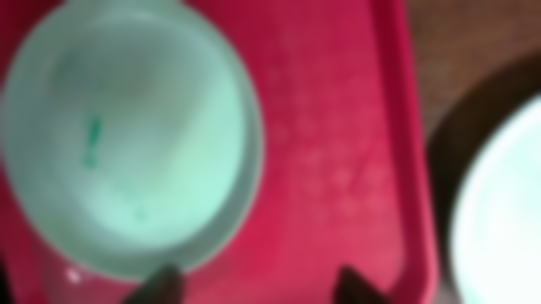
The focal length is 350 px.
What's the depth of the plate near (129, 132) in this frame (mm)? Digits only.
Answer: 238
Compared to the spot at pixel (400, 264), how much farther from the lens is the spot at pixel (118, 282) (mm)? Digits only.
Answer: 38
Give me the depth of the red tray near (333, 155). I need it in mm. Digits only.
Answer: 218
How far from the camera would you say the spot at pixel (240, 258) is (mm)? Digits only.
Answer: 238
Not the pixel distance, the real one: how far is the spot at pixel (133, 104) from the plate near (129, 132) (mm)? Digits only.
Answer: 20
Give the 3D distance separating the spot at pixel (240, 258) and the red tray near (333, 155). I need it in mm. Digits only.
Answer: 94
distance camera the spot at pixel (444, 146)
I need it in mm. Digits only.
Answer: 208
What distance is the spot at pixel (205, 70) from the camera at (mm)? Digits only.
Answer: 223
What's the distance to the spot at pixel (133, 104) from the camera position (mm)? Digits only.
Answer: 235
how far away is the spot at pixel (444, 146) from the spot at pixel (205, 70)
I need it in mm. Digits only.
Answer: 152
